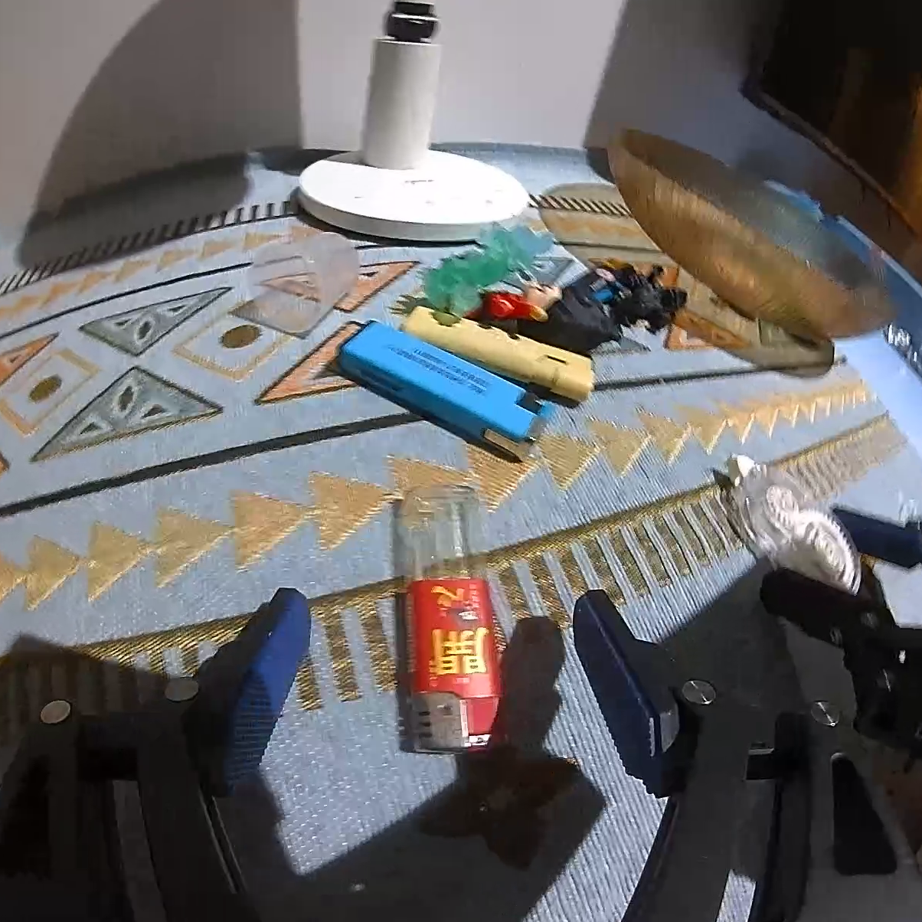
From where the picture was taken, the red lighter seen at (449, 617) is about 12 cm away.
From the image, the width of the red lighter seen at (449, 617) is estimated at 2 cm.
